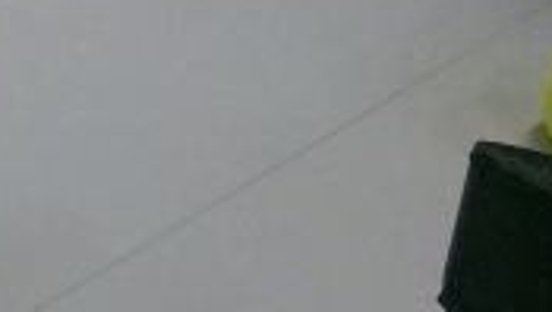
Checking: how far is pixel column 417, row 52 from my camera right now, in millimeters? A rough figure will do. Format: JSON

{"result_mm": 368}

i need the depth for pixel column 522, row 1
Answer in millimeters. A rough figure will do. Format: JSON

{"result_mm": 431}

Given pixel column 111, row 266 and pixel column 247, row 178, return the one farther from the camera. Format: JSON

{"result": "pixel column 247, row 178"}

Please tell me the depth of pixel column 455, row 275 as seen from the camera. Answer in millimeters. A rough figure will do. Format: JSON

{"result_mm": 104}

